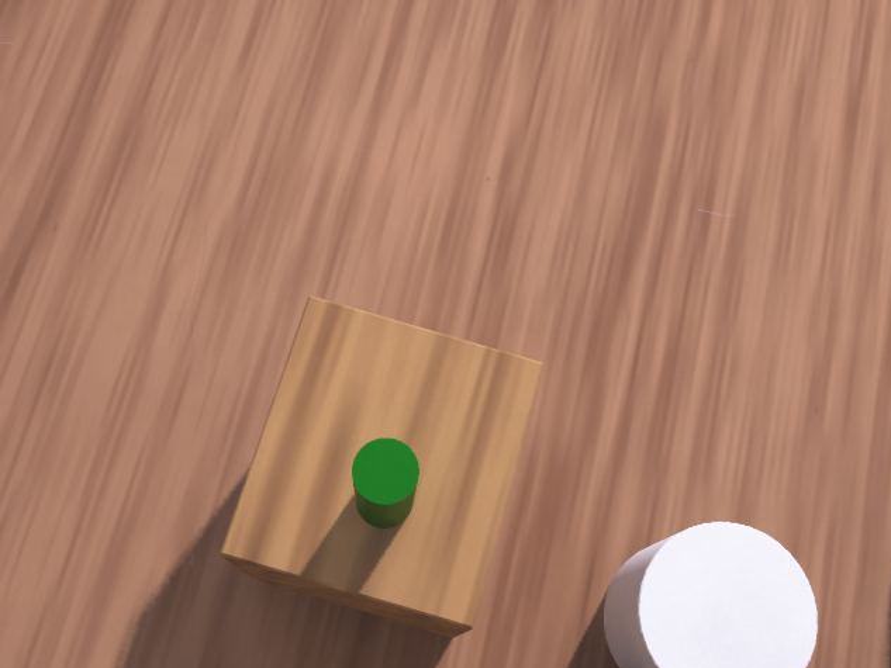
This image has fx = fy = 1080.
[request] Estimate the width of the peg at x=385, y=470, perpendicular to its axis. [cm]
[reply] 1.2
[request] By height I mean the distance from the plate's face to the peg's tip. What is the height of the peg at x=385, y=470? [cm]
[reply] 3.5
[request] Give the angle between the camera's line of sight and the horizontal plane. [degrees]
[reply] 72
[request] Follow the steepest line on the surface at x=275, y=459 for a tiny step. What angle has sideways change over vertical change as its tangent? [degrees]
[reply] 90
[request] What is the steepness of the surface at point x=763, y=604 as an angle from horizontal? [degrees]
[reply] 0
